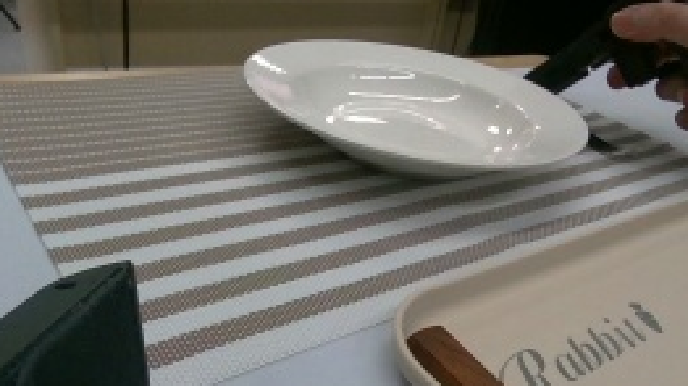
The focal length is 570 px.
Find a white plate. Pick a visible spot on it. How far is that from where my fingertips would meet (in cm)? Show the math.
Where the fingertips would meet: pixel (416, 305), depth ≈ 11.2 cm
White plate: pixel (421, 111), depth ≈ 40.4 cm
Ahead = object depth − fingertip depth = 40.4 − 11.2 = 29.2 cm
Right of the fingertips ≈ 3.2 cm
Down from the fingertips ≈ -12.1 cm
Distance = √(ahead² + right² + down²) = √(29.2² + 3.2² + (-12.1)²) = 31.8 cm
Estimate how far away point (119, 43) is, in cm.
138.0
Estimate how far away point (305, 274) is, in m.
0.237
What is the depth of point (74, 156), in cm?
28.8
